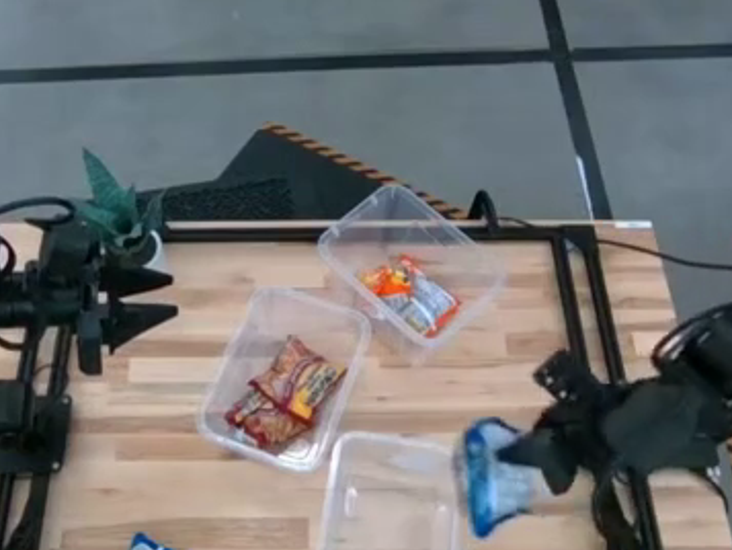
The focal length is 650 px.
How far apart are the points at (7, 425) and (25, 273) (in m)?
0.343
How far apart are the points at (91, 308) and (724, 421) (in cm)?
56.8
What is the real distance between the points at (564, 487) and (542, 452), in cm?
3.7
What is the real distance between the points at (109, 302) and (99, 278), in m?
0.085
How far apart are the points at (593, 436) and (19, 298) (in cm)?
57.1
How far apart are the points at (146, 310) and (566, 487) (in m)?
0.435
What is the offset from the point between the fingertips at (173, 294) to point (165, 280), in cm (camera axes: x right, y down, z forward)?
-1.2, -1.6, 1.5
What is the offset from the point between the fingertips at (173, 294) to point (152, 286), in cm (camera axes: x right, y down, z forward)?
-2.6, -1.0, 1.7
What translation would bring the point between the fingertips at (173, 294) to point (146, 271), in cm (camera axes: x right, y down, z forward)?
-3.0, -2.5, 0.7
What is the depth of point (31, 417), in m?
0.928
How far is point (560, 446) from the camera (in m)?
0.611
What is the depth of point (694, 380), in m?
0.568
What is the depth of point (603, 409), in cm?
63.1
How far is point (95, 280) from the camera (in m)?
0.687
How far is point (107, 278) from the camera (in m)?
0.699
